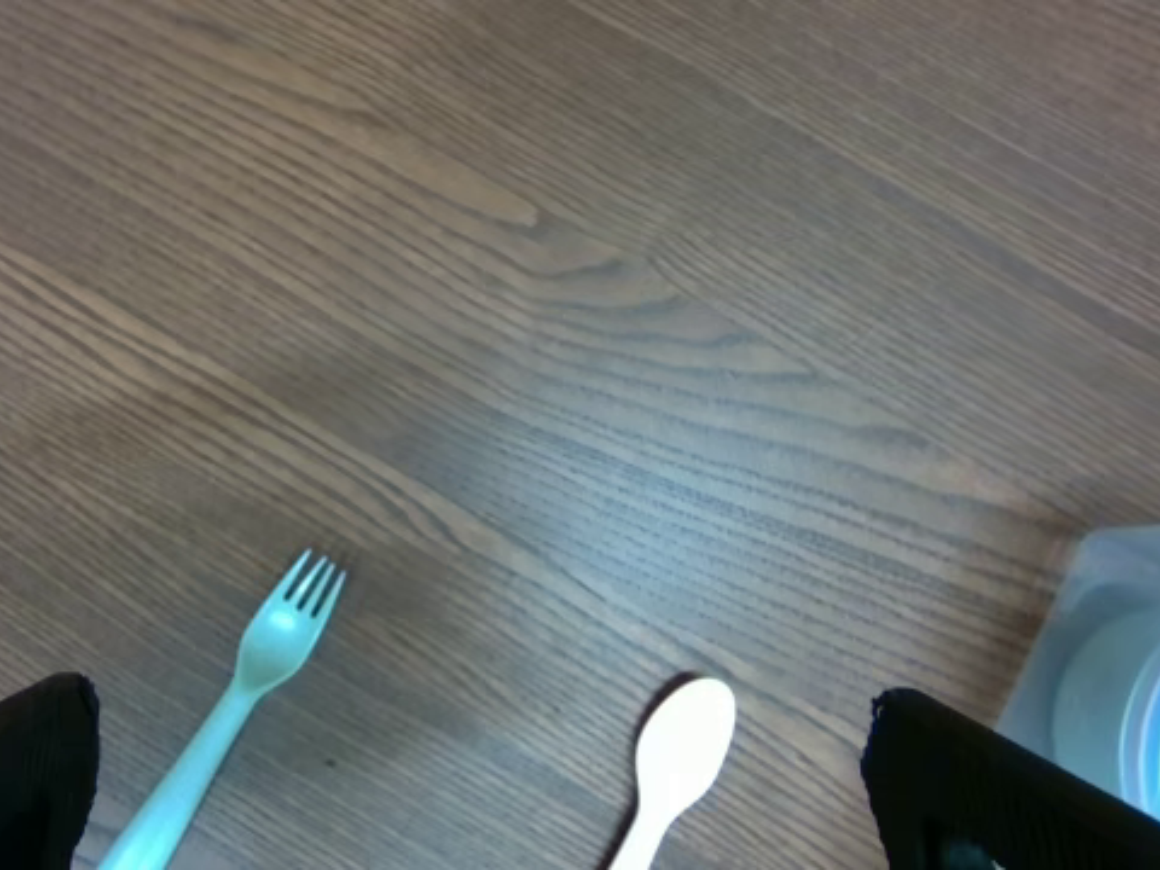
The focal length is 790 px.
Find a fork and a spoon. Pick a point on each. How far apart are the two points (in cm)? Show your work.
Fork: pixel (283, 629), depth ~ 29.7 cm
Spoon: pixel (687, 733), depth ~ 30.5 cm
Offset in the image plane ~ 16.1 cm
Depth offset = 30.5 - 29.7 = 0.8 cm
Total distance = sqrt(offset in the image plane**2 + depth offset**2) = sqrt(16.1**2 + 0.8**2) = 16.1 cm
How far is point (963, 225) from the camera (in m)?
0.337
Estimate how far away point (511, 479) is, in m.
0.315
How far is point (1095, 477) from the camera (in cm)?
32.9
